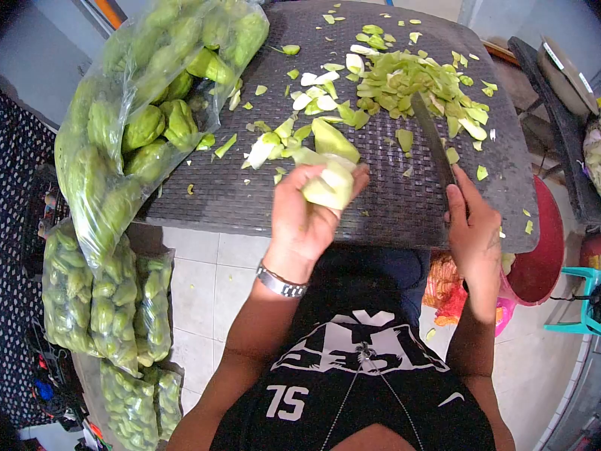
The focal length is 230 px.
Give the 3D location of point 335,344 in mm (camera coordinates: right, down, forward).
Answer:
(49, 167, 293)

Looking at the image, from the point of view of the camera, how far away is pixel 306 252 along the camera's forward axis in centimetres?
27.0

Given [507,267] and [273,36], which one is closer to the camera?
[273,36]

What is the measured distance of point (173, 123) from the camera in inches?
13.84

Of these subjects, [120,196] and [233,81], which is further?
[233,81]

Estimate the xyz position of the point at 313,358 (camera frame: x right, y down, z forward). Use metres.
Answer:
(0.015, 0.166, 0.256)

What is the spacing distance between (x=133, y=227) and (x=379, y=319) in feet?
3.67

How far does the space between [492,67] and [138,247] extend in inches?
59.54

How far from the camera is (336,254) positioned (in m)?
0.35

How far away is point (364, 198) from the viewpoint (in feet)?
1.18

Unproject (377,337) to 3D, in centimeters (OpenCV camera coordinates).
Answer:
(11.8, 17.3, 31.4)

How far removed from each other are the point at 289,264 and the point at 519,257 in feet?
3.53

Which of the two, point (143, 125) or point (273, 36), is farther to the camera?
point (273, 36)

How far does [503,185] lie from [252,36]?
59.5 cm

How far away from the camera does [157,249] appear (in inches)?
39.95

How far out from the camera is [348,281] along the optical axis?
359 millimetres

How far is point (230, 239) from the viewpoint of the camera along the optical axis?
1.10 metres

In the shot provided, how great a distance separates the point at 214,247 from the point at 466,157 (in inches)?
41.97

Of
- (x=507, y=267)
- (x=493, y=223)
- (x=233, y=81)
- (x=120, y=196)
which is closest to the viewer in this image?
(x=493, y=223)

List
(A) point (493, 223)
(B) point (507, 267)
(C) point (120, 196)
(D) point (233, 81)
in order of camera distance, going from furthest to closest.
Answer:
1. (B) point (507, 267)
2. (D) point (233, 81)
3. (C) point (120, 196)
4. (A) point (493, 223)

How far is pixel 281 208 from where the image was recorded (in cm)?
25.7

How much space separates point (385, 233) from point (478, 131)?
0.990 ft

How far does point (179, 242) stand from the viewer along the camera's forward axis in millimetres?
1084
